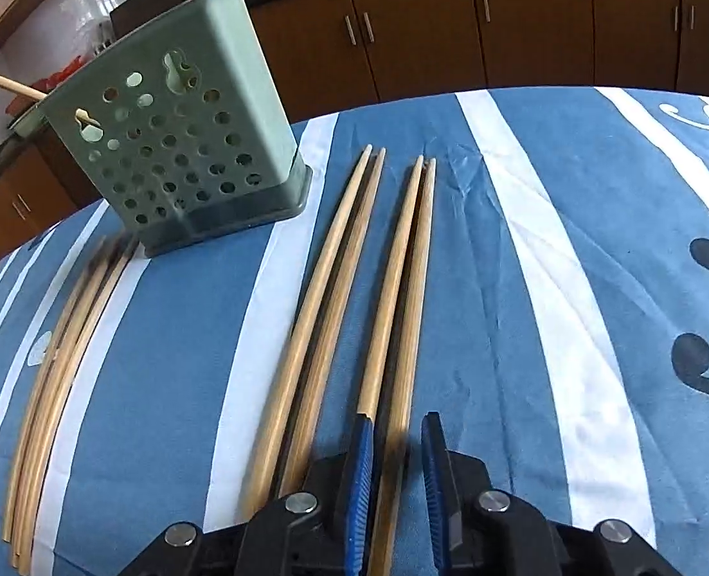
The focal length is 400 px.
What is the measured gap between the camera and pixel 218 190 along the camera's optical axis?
8.88 inches

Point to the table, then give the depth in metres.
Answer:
(655,230), 0.158 metres

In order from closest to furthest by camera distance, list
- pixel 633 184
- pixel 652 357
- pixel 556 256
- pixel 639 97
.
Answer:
pixel 652 357 < pixel 556 256 < pixel 633 184 < pixel 639 97

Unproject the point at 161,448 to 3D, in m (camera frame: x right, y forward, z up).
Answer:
(-0.089, 0.154, -0.069)

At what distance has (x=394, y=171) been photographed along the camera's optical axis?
24.3 cm

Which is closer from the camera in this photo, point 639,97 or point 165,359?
point 165,359

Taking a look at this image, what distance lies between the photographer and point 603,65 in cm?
105.1

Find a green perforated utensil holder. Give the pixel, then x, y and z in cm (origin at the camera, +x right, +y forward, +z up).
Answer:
(173, 146), at (-10.4, 20.0, 8.2)

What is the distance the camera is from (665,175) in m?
0.184

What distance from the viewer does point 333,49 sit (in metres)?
1.154

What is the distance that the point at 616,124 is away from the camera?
23.2cm

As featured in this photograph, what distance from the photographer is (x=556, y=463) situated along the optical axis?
107 millimetres

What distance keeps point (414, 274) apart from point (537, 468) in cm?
9.6

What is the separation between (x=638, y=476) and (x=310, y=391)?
12.2 cm

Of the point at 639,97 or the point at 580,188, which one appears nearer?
the point at 580,188

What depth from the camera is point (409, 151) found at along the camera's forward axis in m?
0.256

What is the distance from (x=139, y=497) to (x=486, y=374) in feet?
0.514

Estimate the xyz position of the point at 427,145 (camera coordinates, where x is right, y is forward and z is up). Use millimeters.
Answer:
(47, 255, 98)

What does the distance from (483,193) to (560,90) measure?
0.592 ft
